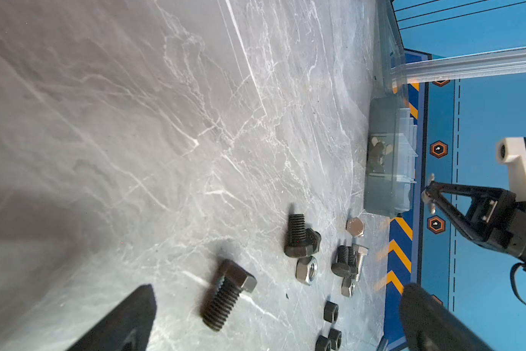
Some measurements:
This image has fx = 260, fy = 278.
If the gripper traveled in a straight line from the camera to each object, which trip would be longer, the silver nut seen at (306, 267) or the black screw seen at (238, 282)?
the silver nut
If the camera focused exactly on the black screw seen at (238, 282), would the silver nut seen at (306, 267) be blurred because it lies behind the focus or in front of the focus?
behind the focus
